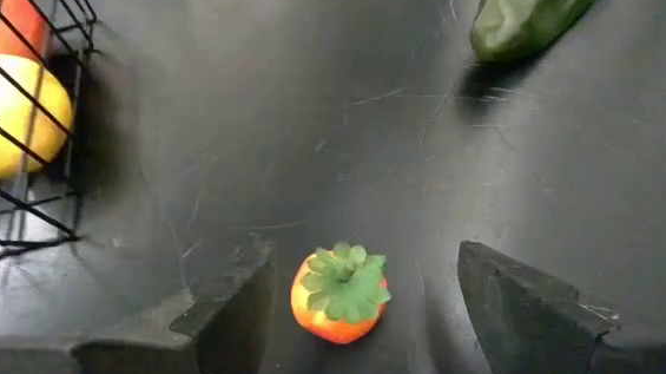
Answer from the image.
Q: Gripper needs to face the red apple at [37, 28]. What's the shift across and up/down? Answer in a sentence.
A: It needs 0.175 metres left and 0.068 metres up.
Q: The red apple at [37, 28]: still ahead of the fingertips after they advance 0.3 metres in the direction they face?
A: no
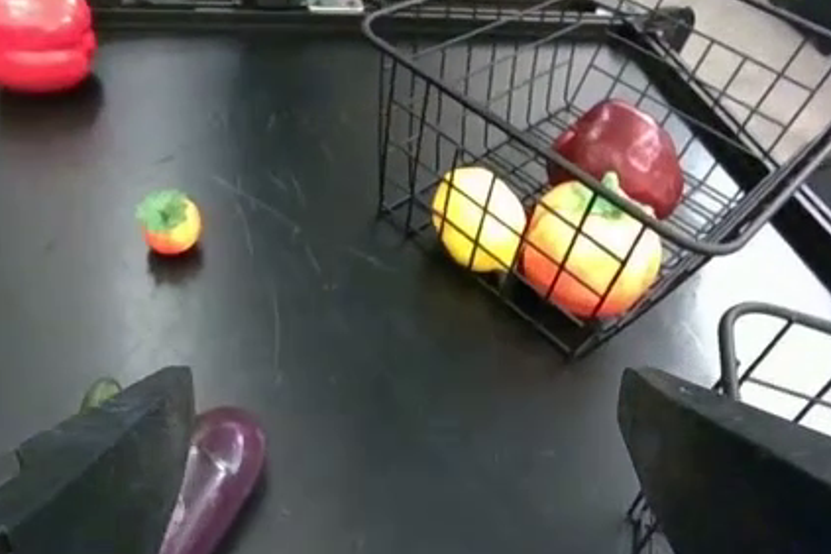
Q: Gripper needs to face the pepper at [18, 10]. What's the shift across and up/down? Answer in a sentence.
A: It needs 0.234 metres left and 0.083 metres up.
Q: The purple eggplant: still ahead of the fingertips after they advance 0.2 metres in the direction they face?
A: no
